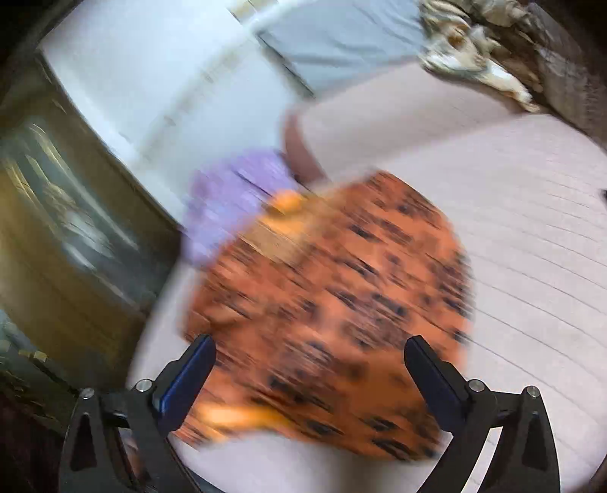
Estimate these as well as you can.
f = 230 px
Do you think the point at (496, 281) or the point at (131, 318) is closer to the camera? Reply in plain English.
That's the point at (496, 281).

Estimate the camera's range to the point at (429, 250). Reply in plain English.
Close to 249 mm.

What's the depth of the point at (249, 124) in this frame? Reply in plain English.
I'd estimate 790 mm.

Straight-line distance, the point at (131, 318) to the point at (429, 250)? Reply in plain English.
I get 1146 mm.

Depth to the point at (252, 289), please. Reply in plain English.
Estimated at 379 mm.

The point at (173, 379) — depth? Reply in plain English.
I'd say 71 mm.

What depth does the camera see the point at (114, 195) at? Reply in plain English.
Looks like 810 mm.

